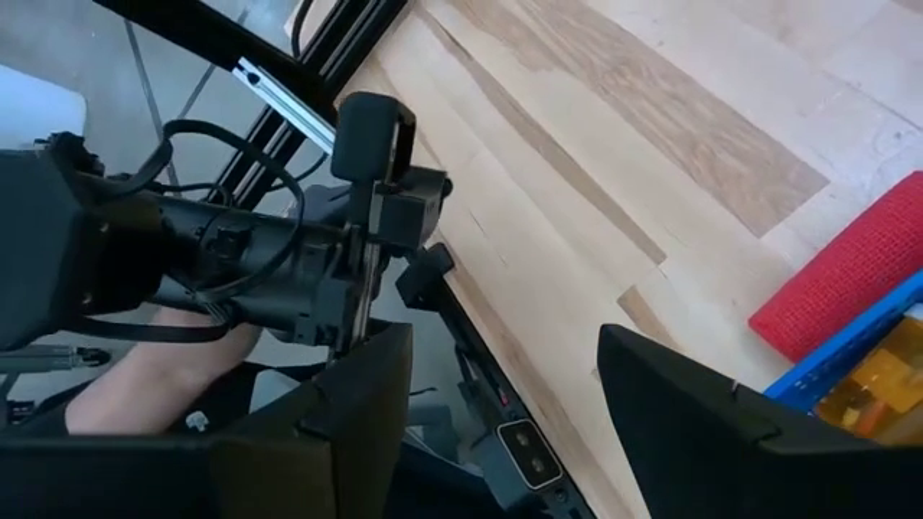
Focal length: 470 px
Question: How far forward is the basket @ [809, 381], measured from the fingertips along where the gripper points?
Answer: about 8.9 centimetres

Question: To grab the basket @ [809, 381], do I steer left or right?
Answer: right

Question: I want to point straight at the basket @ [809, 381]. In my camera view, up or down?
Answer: down

